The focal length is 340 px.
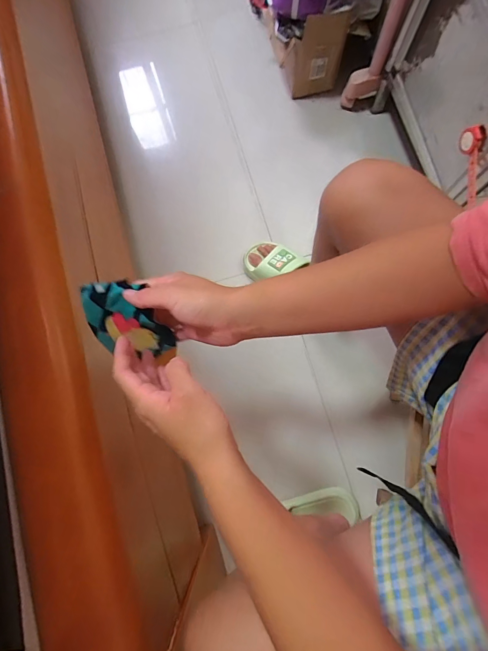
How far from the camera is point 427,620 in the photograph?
318mm

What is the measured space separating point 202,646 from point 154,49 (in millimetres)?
1932

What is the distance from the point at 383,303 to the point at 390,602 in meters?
0.291

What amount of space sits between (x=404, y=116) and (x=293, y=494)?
3.023 feet

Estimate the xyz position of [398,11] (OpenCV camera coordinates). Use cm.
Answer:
(34.9, -71.0, 77.3)

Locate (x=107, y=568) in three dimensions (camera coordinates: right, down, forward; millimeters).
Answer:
(-149, 265, 373)

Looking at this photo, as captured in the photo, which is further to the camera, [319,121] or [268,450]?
[319,121]

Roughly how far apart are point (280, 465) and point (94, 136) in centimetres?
89.2

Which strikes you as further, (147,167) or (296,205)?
(296,205)

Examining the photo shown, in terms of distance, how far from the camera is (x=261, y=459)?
0.776m

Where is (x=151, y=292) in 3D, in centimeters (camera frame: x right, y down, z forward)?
(-8.6, -3.1, 31.8)

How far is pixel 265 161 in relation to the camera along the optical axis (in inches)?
44.48

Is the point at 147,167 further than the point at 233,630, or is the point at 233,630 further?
the point at 147,167

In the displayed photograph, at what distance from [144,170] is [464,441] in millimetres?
1074

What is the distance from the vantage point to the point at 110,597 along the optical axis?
1.212 ft

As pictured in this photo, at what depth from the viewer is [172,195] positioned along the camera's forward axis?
43.70 inches

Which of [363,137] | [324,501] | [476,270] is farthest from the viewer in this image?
[363,137]

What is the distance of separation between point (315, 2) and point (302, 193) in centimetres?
48.9

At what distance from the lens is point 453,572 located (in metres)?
0.346

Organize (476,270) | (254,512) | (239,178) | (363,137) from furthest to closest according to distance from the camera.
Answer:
(239,178)
(363,137)
(476,270)
(254,512)

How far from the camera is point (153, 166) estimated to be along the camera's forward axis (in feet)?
3.666

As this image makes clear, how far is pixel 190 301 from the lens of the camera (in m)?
0.299

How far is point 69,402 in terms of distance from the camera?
386mm
